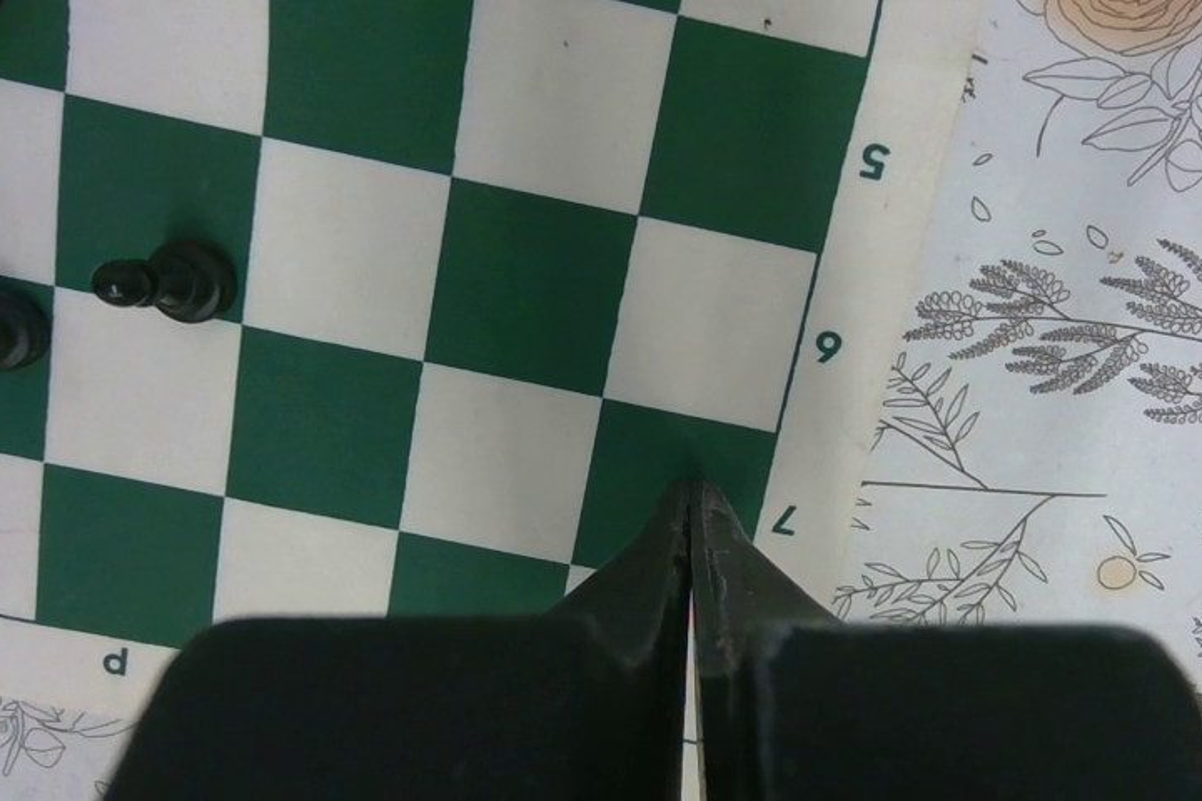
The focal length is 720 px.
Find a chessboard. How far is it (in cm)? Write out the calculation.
Position in the image: (526, 192)
Endpoints: (47, 354), (882, 354)
Span in pixels = 882 - 47 = 835 px
Physical span ≈ 17.0 cm
Distance from the camera = focal length · physical span / span in pixels = 720 · 17.0 / 835 = 14.7 cm
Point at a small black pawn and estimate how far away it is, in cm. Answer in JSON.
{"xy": [182, 282], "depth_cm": 13.7}
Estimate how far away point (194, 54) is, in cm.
13.5
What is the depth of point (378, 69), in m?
0.14
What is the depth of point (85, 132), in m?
0.14
